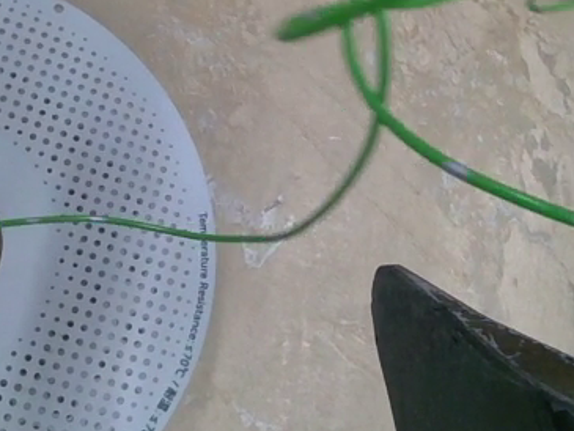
Query: What is the distance between the camera and point (77, 118)?
(A) 10.8 cm (B) 47.8 cm (C) 22.7 cm (D) 100.4 cm
Result: (C)
Query: Using depth, how far is point (447, 143) from point (466, 243)?
(A) 1.2 cm (B) 2.5 cm (C) 0.5 cm (D) 5.3 cm
Result: (D)
Query: Depth check: which is nearer the camera, point (84, 209) or point (420, 389)?
(A) point (84, 209) (B) point (420, 389)
Result: (B)
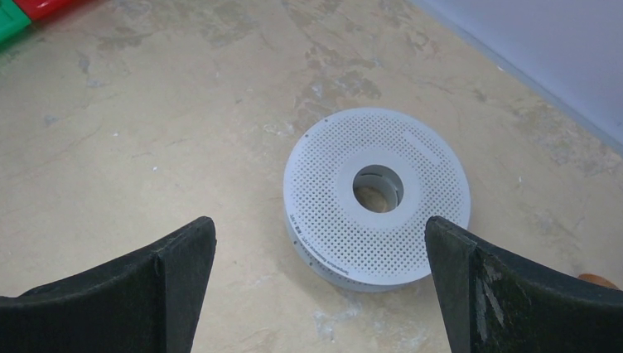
Query: What is the distance between the camera and point (305, 234)?
(A) 208.8 cm (B) 115.3 cm (C) 35.1 cm (D) 63.6 cm
Result: (C)
Query: Using depth, how far is point (234, 352) from point (286, 301)?
(A) 23.4 cm (B) 42.1 cm (C) 13.0 cm (D) 7.2 cm
Result: (D)
Query: Depth check: which is nearer the camera, point (21, 147) or point (234, 352)?
(A) point (234, 352) (B) point (21, 147)
Result: (A)
